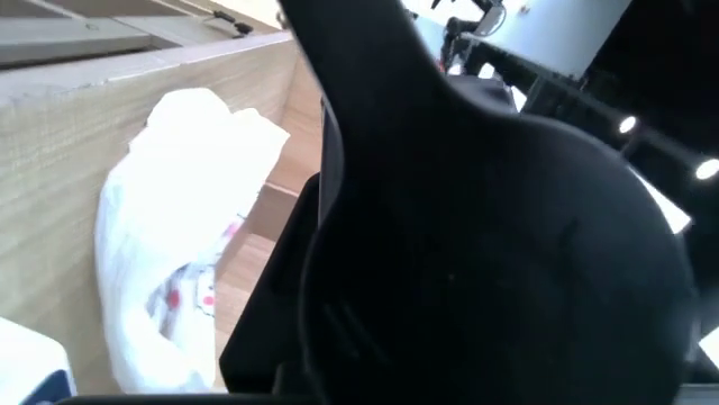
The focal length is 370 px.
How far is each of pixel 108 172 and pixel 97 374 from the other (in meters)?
0.237

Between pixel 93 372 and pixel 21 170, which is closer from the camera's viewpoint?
pixel 21 170

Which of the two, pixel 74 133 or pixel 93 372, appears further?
pixel 93 372

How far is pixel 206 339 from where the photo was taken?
0.451 m

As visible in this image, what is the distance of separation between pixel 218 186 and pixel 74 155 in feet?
0.306

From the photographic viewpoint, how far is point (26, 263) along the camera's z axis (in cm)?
23.8

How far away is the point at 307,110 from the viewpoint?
0.769 meters

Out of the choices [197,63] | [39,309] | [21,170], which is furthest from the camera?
[197,63]

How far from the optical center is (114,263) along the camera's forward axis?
0.912 feet

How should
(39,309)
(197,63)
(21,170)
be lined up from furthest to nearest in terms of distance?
(197,63), (39,309), (21,170)

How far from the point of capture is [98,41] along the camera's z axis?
34.4cm

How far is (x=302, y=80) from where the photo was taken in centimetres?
74.3

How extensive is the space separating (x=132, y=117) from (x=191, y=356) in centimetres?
29.9

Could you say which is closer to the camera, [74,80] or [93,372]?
[74,80]

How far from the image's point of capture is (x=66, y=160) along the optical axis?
0.779 feet

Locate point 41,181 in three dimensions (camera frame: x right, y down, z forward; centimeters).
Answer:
(-19.5, -1.2, 22.3)

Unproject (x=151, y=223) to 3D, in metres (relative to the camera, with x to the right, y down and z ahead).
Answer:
(-0.153, 0.017, 0.269)

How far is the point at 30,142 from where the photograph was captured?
0.206 m

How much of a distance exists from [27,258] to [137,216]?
0.067 meters

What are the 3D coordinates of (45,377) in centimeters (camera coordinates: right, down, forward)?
(-16.8, 9.5, 19.5)

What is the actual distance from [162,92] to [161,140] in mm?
55

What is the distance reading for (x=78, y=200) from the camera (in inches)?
10.30

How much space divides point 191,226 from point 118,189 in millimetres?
62
